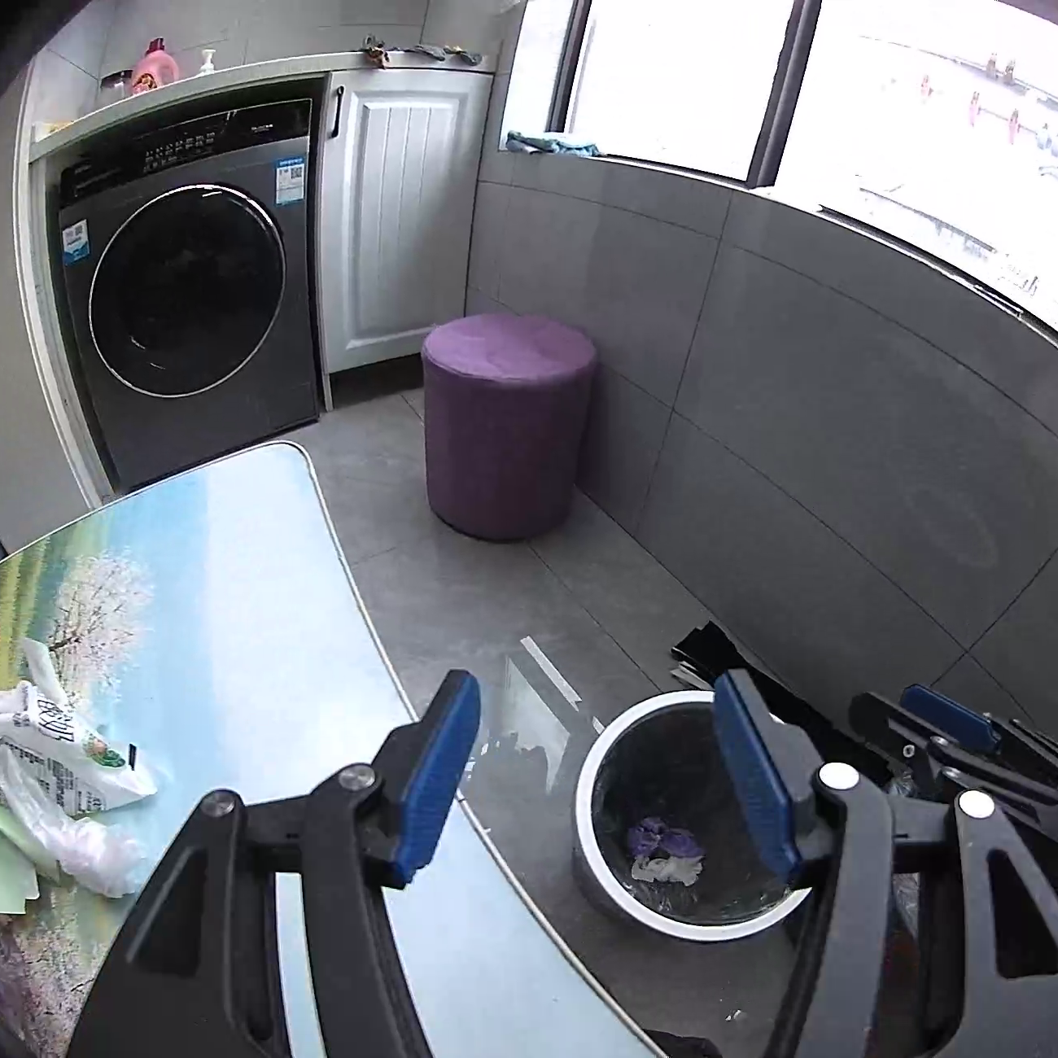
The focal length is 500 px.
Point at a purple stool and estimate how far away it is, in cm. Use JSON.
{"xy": [509, 423], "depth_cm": 76.5}
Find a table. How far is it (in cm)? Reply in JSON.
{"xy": [222, 569], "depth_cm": 24.1}
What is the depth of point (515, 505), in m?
0.891
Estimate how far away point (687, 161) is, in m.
0.731
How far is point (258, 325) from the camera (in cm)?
84.3
